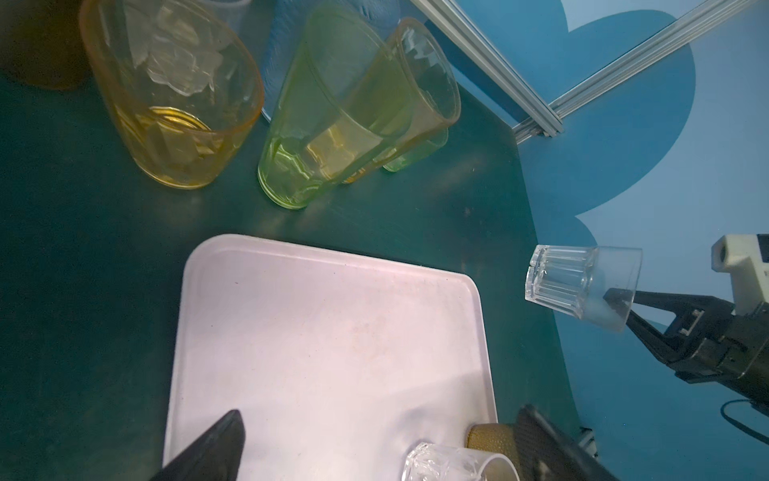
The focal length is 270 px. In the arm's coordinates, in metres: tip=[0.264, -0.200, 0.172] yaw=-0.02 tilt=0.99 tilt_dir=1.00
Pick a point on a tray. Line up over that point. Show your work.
Tray: at (335, 343)
Spot straight below the gripper: (250, 389)
Error right in the picture: about 0.072 m
Error up in the picture: about 0.034 m
Picture right, in the arm's axes = (cos(yaw), sin(yaw)) = (cos(-0.02), sin(-0.02)) = (1.000, -0.020)
Picture up, in the arm's axes = (-sin(yaw), cos(yaw)) = (0.020, 1.000)
Move = error right * picture right + error up * picture up = 0.072 * (1.000, -0.020) + 0.034 * (0.020, 1.000) = (0.073, 0.033) m
Target = tip + move = (0.264, -0.200) + (0.073, 0.033) = (0.337, -0.167) m
Length of the move = sqrt(0.073^2 + 0.033^2) = 0.080 m
Lined up before the move (within 0.02 m)? 0.080 >= 0.02, so no
